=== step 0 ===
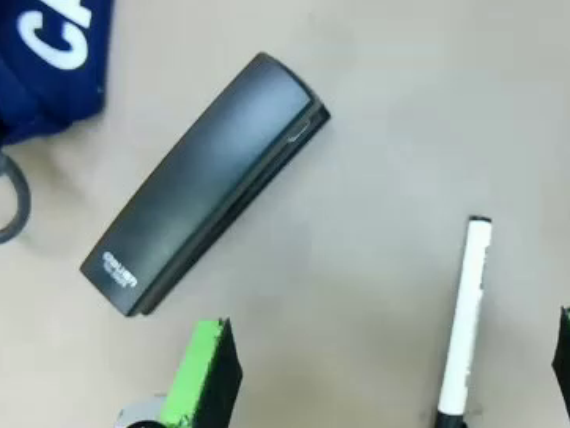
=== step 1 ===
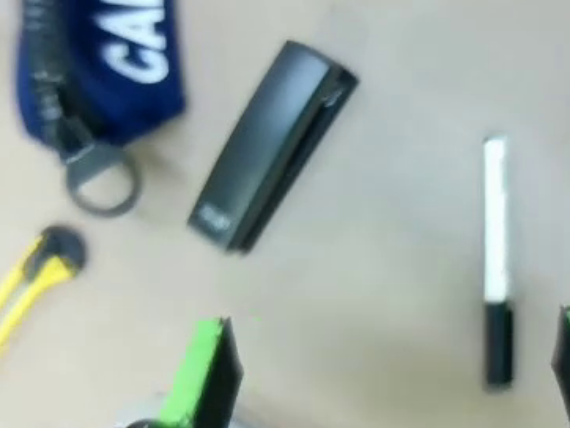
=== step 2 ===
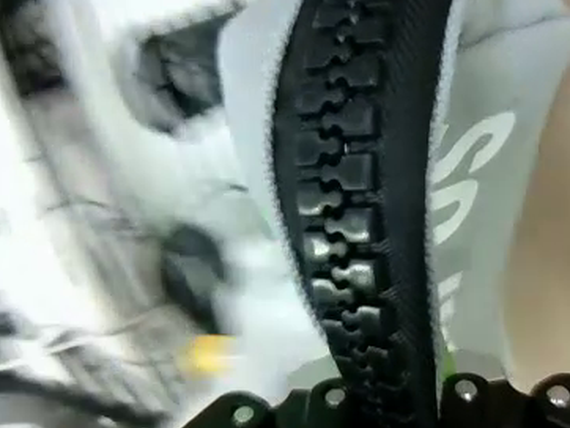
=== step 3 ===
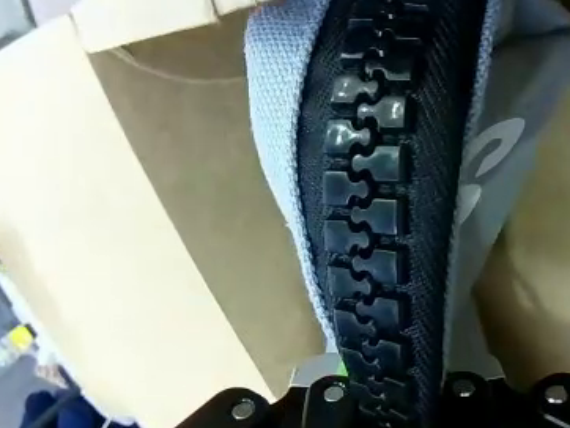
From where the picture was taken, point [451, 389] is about 10.6 centimetres away.
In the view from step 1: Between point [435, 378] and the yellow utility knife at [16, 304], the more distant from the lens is the yellow utility knife at [16, 304].
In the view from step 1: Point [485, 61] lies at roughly 29.3 centimetres from the camera.
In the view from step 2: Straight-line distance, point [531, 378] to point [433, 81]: 22.3 centimetres.
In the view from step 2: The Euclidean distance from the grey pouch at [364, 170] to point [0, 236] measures 77.6 centimetres.
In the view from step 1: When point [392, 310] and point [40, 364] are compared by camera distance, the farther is point [40, 364].
